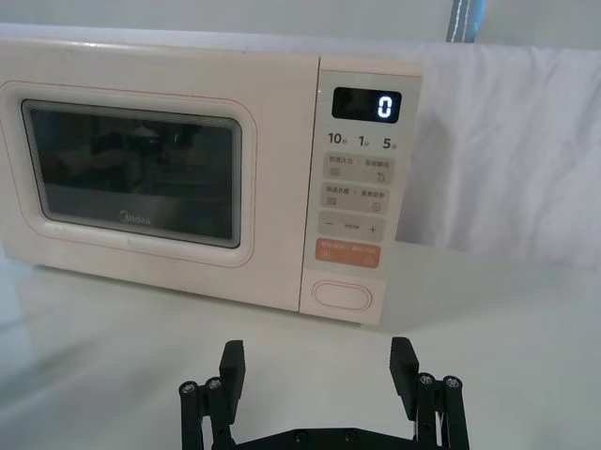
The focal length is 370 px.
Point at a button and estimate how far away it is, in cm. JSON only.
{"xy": [340, 295], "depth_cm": 35.6}
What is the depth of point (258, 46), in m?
0.571
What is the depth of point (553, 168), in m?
0.571
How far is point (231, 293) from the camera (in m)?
0.382
